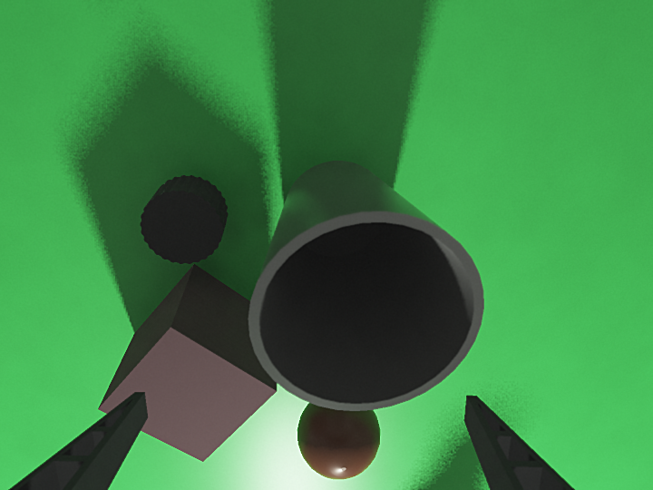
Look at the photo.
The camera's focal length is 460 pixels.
Input: Figure out whether point column 613, row 399 or the cube at column 194, row 367 is nearer the camera.
Output: The cube at column 194, row 367.
Input: What's the distance to the ball at column 338, row 440 from the camera position? I need it in cm. A rough figure will do.
Output: Around 22 centimeters.
Input: Find the distance between the ball at column 338, row 440 and the cube at column 194, row 367. I need it in cm. A rough figure will do.
Output: Around 8 centimeters.
Input: How much farther from the viewer is point column 250, row 221 than point column 450, row 4? I need it in cm. A rough figure will do.
Output: Around 3 centimeters.
Input: Which has more distance from the camera: the cap at column 184, row 220 or point column 392, row 446?
Output: Point column 392, row 446.
Input: Estimate how far from the lens the cup at column 361, row 294 is. I need it in cm. A rough figure will do.
Output: Around 19 centimeters.
Input: Distance of point column 615, row 489 from the lens? I need it in cm. A rough figure will do.
Output: Around 31 centimeters.
